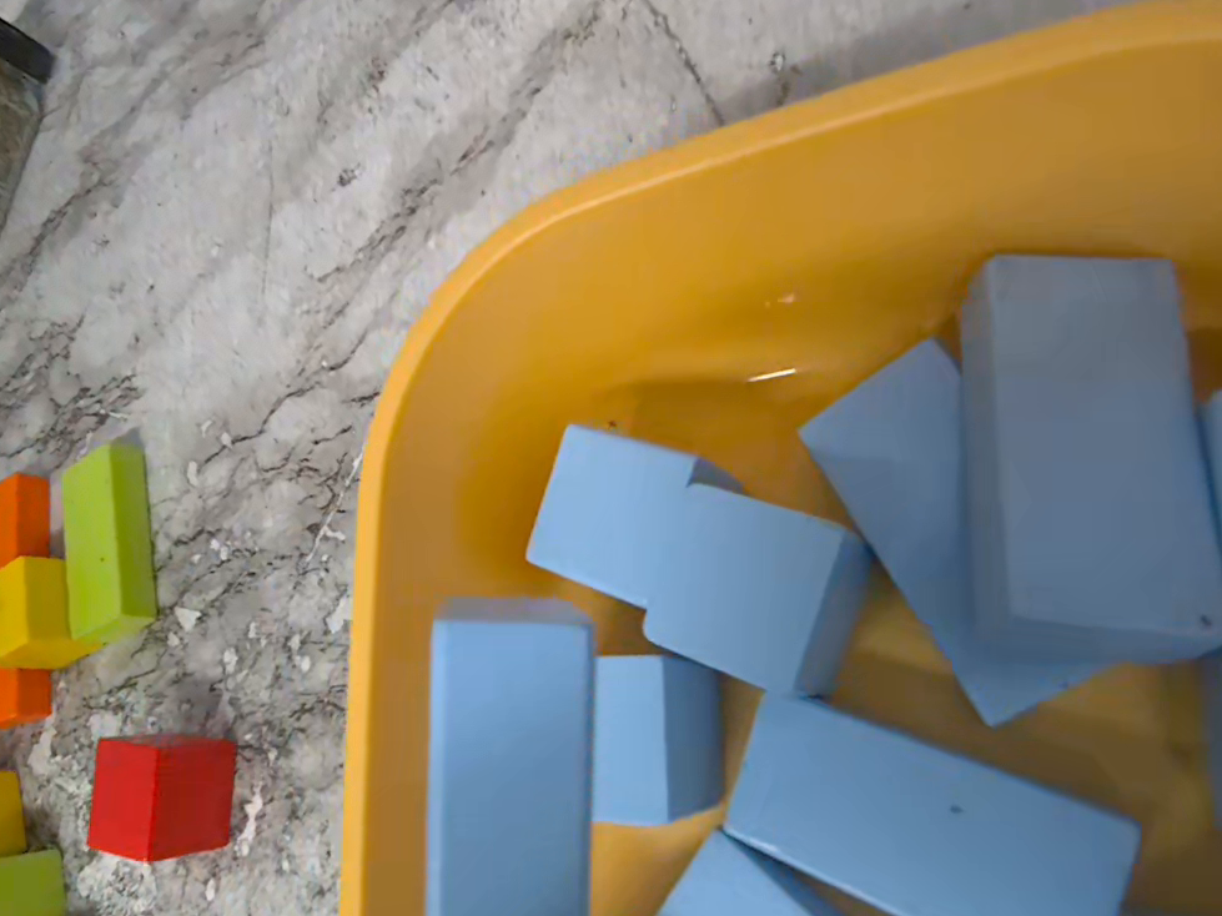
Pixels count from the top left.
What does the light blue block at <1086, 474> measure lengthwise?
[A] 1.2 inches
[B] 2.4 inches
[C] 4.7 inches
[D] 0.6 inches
B

